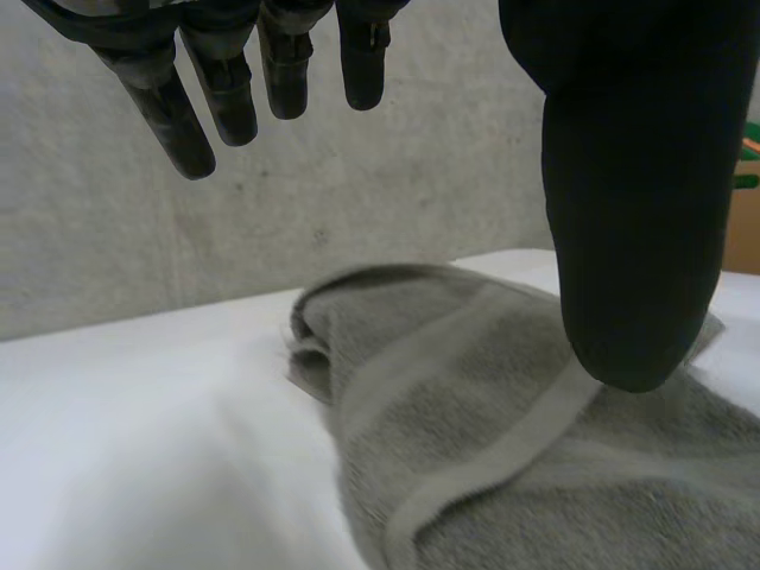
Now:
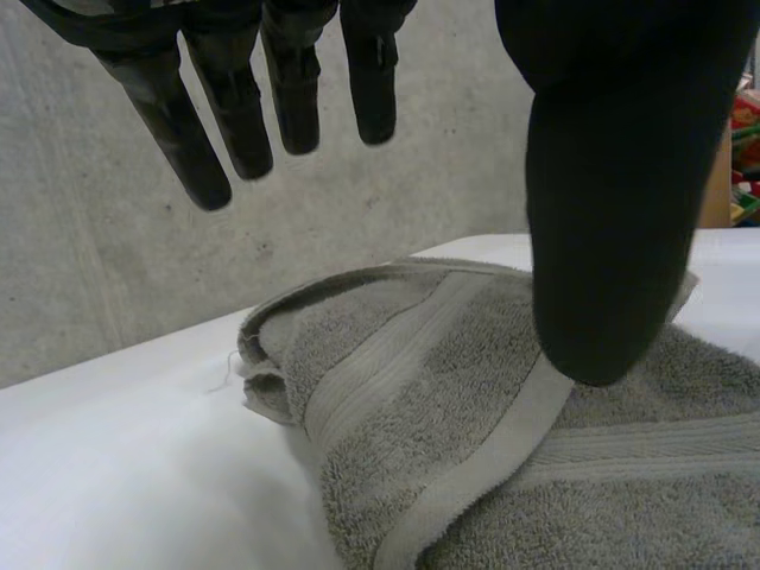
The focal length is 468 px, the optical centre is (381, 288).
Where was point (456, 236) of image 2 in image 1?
[505, 246]
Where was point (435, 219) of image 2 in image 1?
[487, 226]
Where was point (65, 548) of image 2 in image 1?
[135, 466]
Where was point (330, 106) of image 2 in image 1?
[401, 107]
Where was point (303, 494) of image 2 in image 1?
[327, 458]
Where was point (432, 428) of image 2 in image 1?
[445, 423]
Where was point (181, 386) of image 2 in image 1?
[232, 351]
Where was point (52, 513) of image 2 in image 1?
[124, 438]
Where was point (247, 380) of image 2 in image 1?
[293, 353]
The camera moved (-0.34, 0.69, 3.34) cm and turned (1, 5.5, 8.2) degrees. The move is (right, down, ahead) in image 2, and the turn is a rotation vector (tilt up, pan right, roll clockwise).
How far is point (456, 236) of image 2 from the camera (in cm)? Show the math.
In image 1: (505, 246)
Lens distortion: small
Without the rotation = (505, 246) rotated by (-1, -5.5, -8.2) degrees = (451, 241)
Shift in x = 451 - 456 = -5 px, too small to triangulate
Depth ≈ 91.6 cm
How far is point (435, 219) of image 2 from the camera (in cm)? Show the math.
In image 1: (487, 226)
Lens distortion: small
Without the rotation = (487, 226) rotated by (-1, -5.5, -8.2) degrees = (431, 224)
Shift in y = 224 - 219 = 5 px, too small to triangulate
Depth ≈ 87.7 cm
